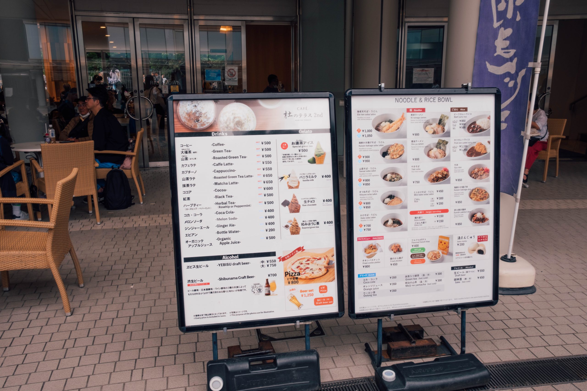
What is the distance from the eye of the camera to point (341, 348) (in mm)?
2938

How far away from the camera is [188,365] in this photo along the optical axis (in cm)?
276

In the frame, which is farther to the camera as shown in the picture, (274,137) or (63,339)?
(63,339)

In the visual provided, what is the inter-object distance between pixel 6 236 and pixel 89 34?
19.9 feet

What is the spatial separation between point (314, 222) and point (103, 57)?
7.61m

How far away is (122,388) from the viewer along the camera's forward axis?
100 inches

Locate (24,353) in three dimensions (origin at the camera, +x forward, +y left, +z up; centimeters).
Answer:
(288, 167, -99)

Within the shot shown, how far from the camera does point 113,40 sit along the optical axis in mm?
8625

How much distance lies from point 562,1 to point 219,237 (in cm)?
981

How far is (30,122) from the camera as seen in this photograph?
787 centimetres

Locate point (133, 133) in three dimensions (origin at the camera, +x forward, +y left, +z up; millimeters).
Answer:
(9008, 3119, 1203)

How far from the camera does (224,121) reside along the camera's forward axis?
2.38 metres

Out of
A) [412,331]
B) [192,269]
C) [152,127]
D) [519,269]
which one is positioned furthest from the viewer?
[152,127]

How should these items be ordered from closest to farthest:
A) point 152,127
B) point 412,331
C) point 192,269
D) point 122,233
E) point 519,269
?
1. point 192,269
2. point 412,331
3. point 519,269
4. point 122,233
5. point 152,127

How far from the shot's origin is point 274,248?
2.47 meters

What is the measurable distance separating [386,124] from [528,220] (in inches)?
159

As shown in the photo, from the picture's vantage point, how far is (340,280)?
2.55m

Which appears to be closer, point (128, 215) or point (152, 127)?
point (128, 215)

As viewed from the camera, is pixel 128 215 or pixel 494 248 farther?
pixel 128 215

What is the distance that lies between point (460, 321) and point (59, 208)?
2.97m

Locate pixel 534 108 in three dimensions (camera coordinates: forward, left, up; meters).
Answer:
(8.14, -4.25, 1.54)

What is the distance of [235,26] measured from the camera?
9242mm

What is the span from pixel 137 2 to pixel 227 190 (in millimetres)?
7602
